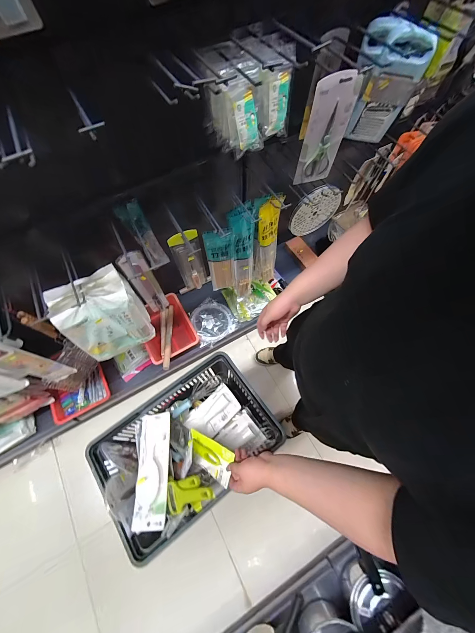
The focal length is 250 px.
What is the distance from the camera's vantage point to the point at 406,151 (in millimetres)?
975

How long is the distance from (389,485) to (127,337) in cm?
84.8

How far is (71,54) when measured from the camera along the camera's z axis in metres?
0.513

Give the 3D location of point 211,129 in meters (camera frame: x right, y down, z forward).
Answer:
(-0.072, -0.525, 0.688)

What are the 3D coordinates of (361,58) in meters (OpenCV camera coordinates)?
(0.337, -0.698, 0.664)

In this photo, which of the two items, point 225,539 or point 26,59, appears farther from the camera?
point 225,539

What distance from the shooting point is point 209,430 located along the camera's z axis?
0.727 metres

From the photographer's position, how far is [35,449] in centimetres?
129.7

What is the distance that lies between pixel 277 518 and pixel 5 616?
4.395ft

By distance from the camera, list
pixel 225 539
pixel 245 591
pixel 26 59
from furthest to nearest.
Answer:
pixel 225 539, pixel 245 591, pixel 26 59

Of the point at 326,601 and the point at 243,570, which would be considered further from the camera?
the point at 243,570

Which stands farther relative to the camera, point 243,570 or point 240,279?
point 243,570

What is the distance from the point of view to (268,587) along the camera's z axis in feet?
3.859

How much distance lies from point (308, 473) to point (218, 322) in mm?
1041

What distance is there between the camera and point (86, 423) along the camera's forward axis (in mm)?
1448

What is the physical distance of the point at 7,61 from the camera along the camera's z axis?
504mm

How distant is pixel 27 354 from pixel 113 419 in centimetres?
92.9

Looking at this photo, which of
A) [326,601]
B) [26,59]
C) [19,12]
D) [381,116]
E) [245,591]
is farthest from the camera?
[245,591]

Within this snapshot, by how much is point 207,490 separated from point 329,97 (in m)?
0.961

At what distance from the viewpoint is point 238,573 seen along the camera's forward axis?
1.237 m

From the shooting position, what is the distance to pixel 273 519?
1.472m

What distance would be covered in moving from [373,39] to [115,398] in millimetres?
1654

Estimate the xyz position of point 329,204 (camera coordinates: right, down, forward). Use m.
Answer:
(0.365, -0.444, 0.968)
